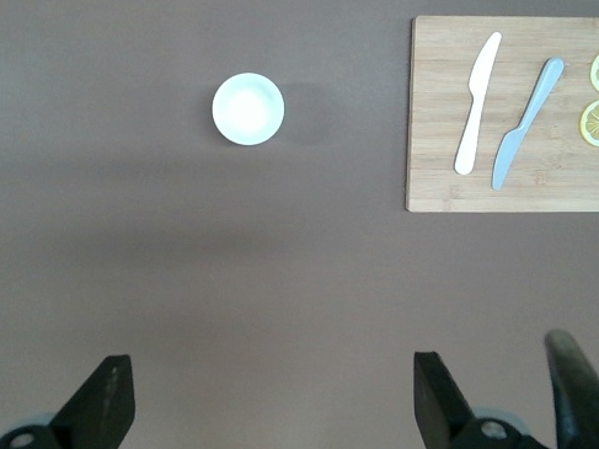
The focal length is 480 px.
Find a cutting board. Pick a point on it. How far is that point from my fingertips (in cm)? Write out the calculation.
Where the fingertips would meet: at (272, 359), depth ≈ 16.4 cm
Cutting board: at (560, 172), depth ≈ 59.2 cm
Ahead = object depth - fingertip depth = 59.2 - 16.4 = 42.8 cm
Right of the fingertips ≈ 33.1 cm
Down from the fingertips ≈ -7.7 cm
Distance = √(ahead² + right² + down²) = √(42.8² + 33.1² + (-7.7)²) = 54.7 cm
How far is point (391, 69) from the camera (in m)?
0.580
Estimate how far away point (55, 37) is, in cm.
57.0
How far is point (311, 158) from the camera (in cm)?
59.5
